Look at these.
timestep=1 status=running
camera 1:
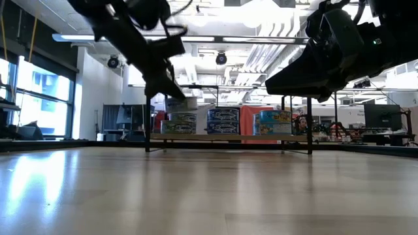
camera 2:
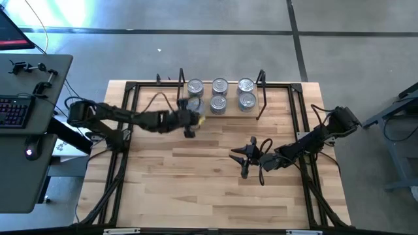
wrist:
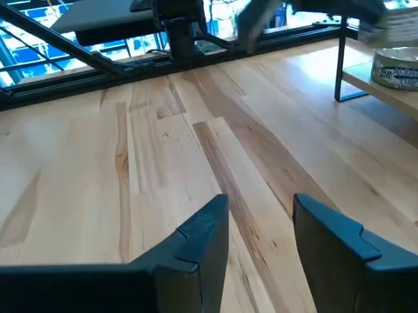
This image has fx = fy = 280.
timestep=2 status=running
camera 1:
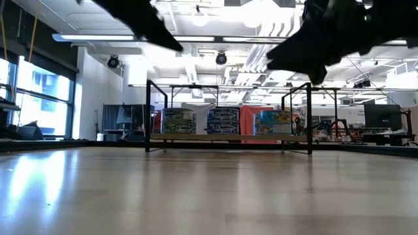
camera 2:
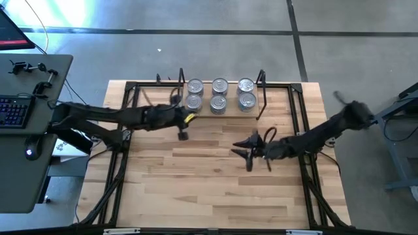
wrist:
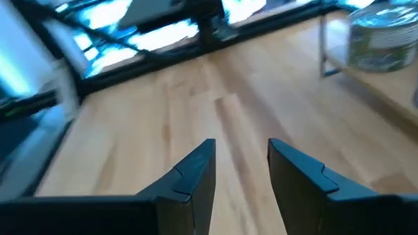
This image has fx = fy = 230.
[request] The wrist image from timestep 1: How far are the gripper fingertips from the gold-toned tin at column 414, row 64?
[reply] 0.277 m.
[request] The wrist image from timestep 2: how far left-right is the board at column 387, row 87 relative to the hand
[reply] Right by 0.198 m.
